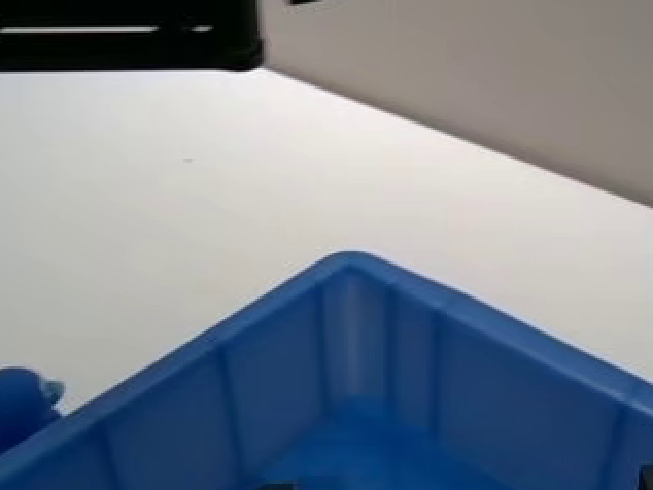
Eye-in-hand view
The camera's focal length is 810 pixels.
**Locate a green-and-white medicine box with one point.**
not found

**What's the camera's distance to the point at x=476, y=15? Round it. Say it as you would aloud.**
fifty-two centimetres

**Of the point at x=361, y=439 and the point at x=147, y=132, which lies nearer to the camera?**
the point at x=361, y=439

**Where in the image can you see the box?**
x=468, y=326

